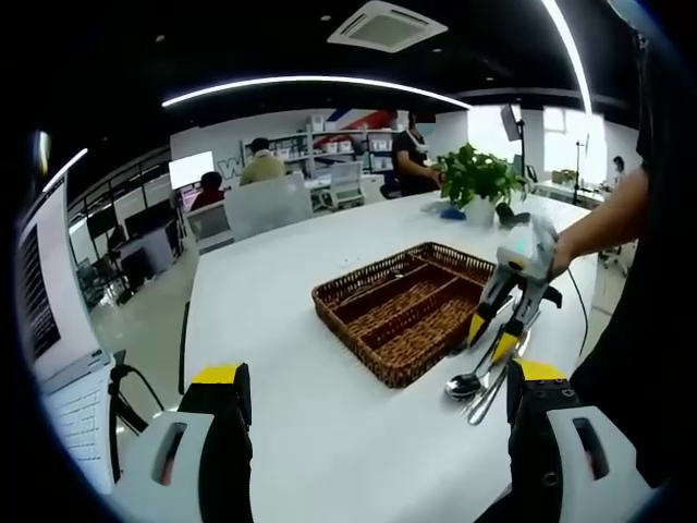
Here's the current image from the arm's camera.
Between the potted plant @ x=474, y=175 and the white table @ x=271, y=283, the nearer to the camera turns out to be the white table.
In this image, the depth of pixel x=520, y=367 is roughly 84 mm.
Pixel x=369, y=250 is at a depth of 716 mm.
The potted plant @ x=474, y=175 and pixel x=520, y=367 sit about 839 mm from each other.
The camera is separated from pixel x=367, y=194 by 3133 mm.
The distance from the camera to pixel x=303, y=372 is 315 mm.
